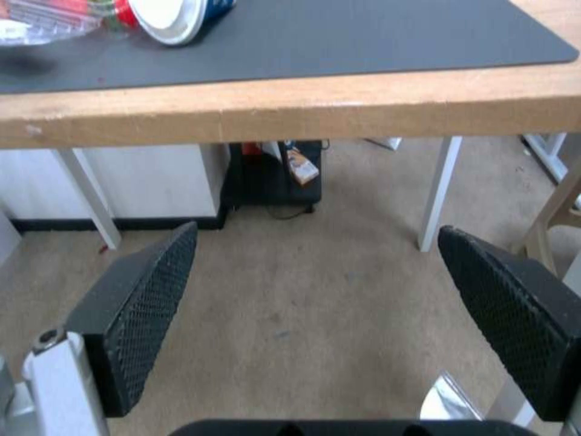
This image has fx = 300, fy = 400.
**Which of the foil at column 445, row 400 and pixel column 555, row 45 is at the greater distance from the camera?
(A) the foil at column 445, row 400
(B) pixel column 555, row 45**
(A) the foil at column 445, row 400

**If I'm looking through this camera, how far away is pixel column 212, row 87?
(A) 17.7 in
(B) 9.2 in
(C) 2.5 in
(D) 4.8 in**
(B) 9.2 in

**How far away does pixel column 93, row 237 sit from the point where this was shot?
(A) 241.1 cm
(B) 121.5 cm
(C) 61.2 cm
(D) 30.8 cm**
(B) 121.5 cm

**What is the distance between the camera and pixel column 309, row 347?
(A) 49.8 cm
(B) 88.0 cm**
(B) 88.0 cm

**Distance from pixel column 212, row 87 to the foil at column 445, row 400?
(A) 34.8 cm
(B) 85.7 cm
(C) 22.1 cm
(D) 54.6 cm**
(D) 54.6 cm

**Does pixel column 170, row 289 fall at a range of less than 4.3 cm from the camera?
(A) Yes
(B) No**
(B) No

